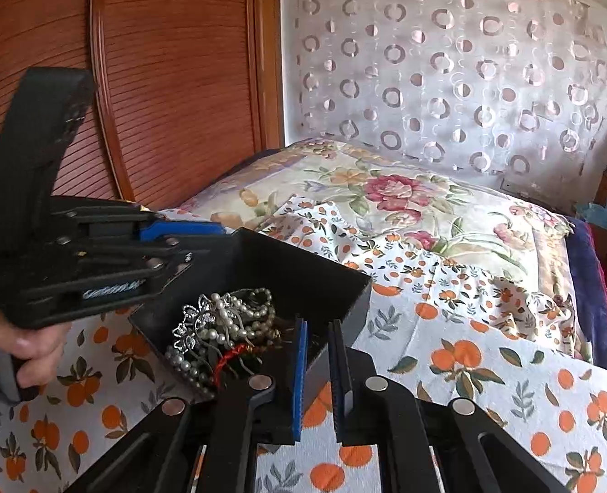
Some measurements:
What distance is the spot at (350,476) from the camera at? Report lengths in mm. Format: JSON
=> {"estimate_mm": 126}
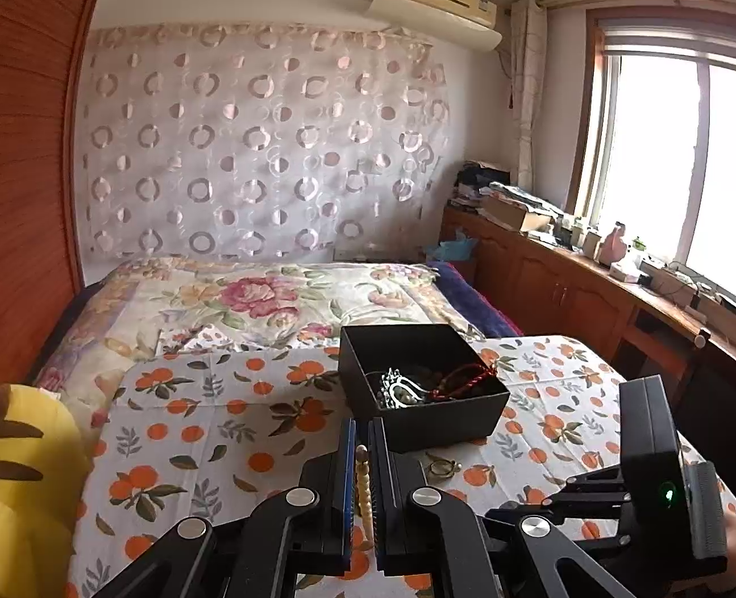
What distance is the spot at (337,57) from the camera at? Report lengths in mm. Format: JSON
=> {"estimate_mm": 1729}
